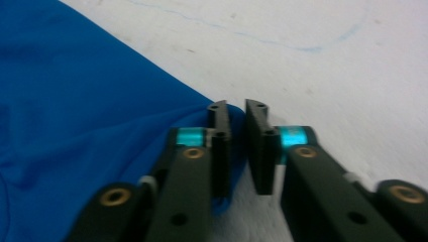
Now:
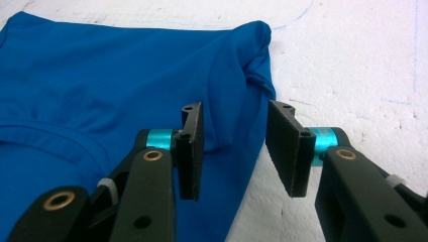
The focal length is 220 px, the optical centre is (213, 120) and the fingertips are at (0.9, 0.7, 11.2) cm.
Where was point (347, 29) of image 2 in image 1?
[409, 72]
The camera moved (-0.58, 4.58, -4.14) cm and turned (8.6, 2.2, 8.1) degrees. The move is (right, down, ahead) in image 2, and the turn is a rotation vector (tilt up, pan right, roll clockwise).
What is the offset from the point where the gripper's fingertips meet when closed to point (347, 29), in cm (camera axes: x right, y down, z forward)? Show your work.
In image 1: (409, 72)
Lens distortion: small
Corrected for the turn = (409, 72) rotated by (-8.6, -2.2, -8.1) degrees = (383, 82)
Disparity in y = 82 − 29 = 53 px
Pixels from centre = 82 − 120 = -38 px
Depth = (focal length × move down − pixels from centre × move ahead) / disparity = (220 × 4.58 − (-38) × (-4.14)) / 53 = (1007.6 − 157.32) / 53 = 850.28 / 53 = 16.0 cm
Right of the camera = (x − centre x) × depth / focal length = (347 − 213) × 16.0 / 220 = 9.7 cm
Down from the camera = (y − centre y) × depth / focal length = (29 − 120) × 16.0 / 220 = -6.6 cm
From the fingertips = (right, down, depth) − fingertips = (9.7, -6.6, 16.0) − (0.9, 0.7, 11.2) = (8.8, -7.3, 4.8) cm
Between the fingers? no
